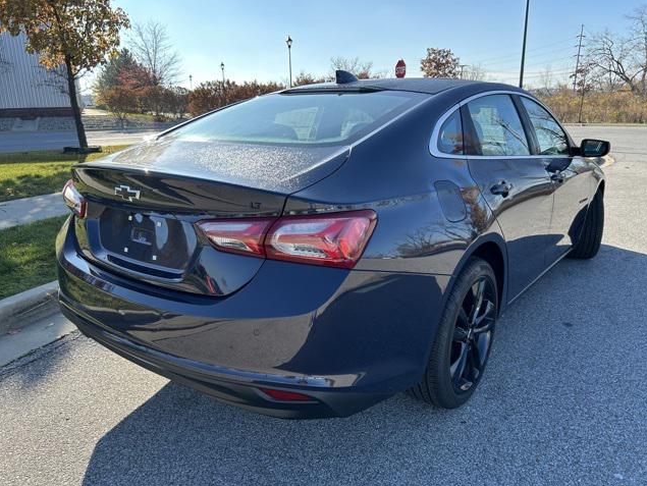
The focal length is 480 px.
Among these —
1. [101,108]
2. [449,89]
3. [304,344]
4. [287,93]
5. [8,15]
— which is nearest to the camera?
[304,344]

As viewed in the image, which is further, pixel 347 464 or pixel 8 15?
pixel 8 15

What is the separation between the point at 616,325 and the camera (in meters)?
3.46

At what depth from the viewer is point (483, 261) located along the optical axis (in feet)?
8.24

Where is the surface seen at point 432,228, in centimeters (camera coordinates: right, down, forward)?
(46, -6, 203)

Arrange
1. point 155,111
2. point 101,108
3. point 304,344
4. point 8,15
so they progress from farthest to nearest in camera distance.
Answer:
1. point 101,108
2. point 155,111
3. point 8,15
4. point 304,344

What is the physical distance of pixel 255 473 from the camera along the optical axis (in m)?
2.12

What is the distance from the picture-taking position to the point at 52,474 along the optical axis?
212cm

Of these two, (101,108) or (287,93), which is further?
(101,108)

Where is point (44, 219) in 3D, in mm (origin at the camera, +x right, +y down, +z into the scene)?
(-3358, -282, 5769)

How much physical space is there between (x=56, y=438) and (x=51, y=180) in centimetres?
749

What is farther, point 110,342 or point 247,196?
point 110,342

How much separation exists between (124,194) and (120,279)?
14.9 inches

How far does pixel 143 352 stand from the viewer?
199 cm

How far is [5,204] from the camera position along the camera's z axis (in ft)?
21.8

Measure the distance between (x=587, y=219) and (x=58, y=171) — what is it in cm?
959

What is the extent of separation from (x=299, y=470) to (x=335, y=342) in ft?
2.56

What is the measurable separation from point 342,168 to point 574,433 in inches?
68.6

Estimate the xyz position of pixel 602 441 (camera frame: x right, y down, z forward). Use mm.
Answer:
(1327, 944, 2277)

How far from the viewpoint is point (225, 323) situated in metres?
1.75

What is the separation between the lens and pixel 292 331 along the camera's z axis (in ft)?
5.57

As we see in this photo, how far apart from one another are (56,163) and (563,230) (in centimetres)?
1146

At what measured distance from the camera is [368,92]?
9.24 feet
